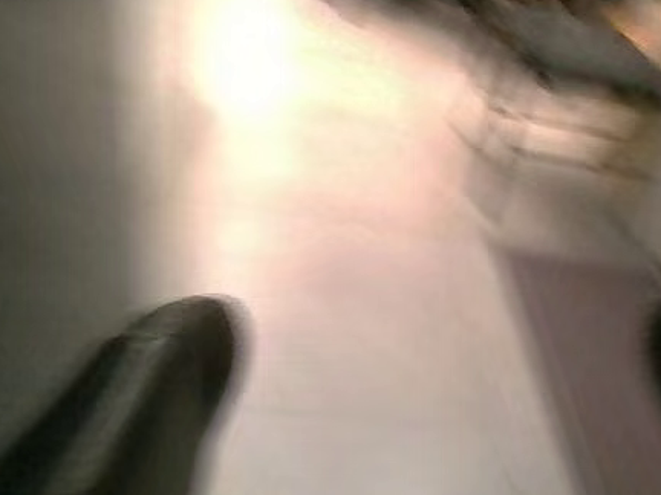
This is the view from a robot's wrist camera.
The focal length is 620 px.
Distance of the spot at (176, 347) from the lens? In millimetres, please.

78 mm

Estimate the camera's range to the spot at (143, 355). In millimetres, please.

74 mm

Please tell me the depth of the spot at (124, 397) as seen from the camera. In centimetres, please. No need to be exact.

7 cm

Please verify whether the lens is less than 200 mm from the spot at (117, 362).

yes

